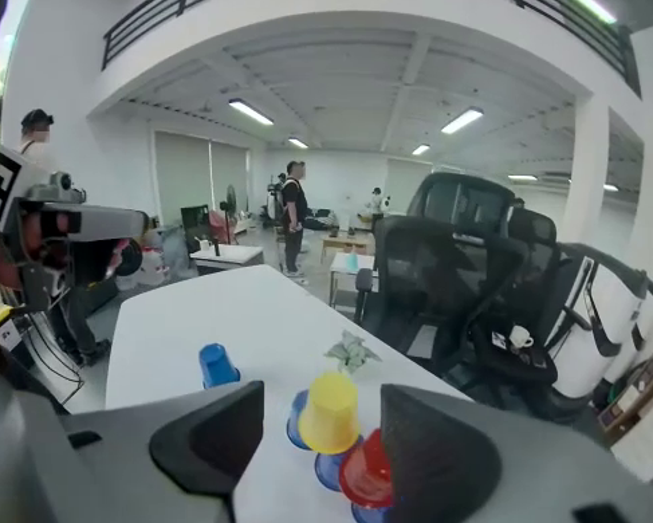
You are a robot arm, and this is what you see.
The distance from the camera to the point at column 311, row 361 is 0.39 metres.
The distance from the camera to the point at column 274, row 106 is 3.14 metres.
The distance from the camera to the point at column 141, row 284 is 2.14 metres.
